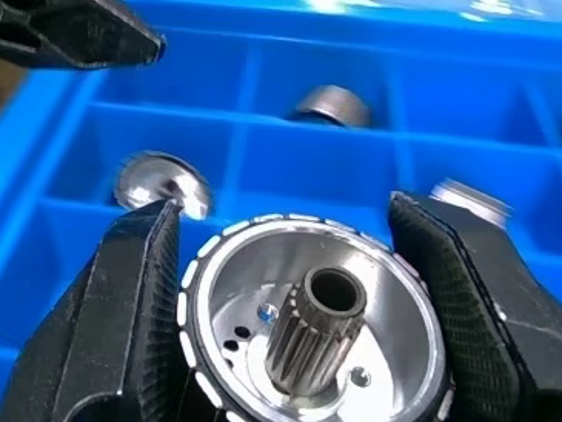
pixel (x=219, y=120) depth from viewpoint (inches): 8
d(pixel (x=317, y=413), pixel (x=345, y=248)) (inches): 1
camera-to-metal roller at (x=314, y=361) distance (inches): 3
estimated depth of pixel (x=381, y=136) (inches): 9
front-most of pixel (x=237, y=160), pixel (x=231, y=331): pixel (x=231, y=331)
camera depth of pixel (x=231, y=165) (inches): 8
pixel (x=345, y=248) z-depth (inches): 3
